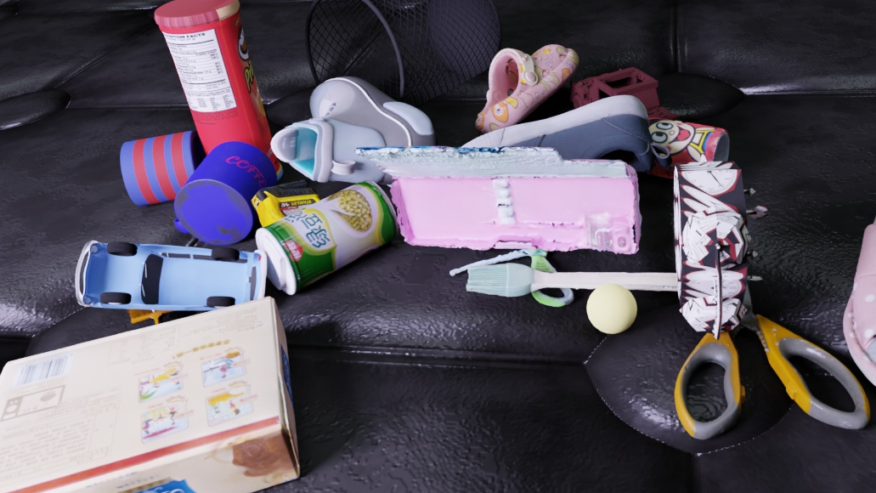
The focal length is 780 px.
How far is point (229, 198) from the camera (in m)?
0.788
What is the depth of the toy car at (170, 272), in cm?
68.6
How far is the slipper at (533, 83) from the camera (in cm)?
98.3
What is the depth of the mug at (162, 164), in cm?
91.1
